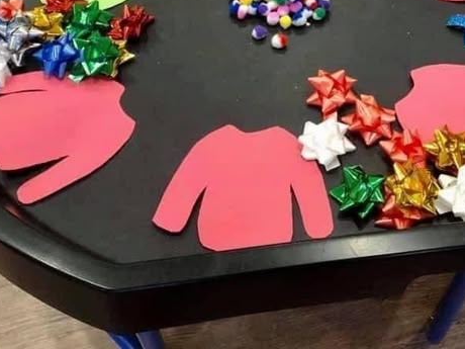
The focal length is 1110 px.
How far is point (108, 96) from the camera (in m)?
1.365
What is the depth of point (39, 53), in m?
1.389
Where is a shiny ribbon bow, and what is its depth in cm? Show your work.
Position in the image: (370, 119)
Opposite edges: (355, 108), (390, 136)
Size in pixels = √((390 - 355)² + (136 - 108)²) = 45 px
Actual size ≈ 5.3 cm
Distance = focal length × actual size / size in pixels = 1110 × 5.3 / 45 = 130.7 cm
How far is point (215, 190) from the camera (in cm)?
127.5
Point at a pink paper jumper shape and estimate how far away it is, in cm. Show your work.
Position in the image: (246, 190)
Opposite edges: (165, 192), (324, 188)
Size in pixels = √((324 - 165)² + (192 - 188)²) = 159 px
Actual size ≈ 18.4 cm
Distance = focal length × actual size / size in pixels = 1110 × 18.4 / 159 = 128.5 cm
